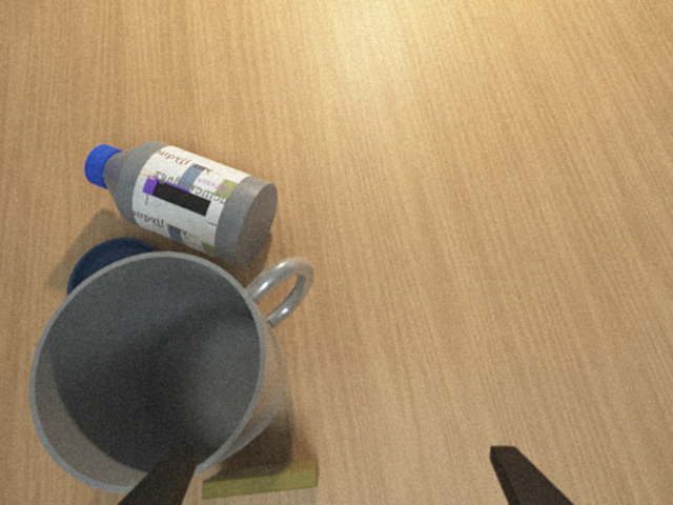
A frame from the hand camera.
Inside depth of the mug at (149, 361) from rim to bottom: 111 millimeters
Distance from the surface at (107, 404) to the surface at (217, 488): 72 millimeters
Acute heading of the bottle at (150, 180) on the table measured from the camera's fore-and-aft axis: 68 degrees
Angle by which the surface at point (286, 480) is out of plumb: 89 degrees
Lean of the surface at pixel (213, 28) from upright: 90 degrees
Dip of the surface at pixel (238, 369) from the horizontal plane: 0 degrees
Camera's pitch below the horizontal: 71 degrees
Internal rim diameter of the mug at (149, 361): 92 millimeters
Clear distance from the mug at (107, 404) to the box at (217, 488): 9 millimeters
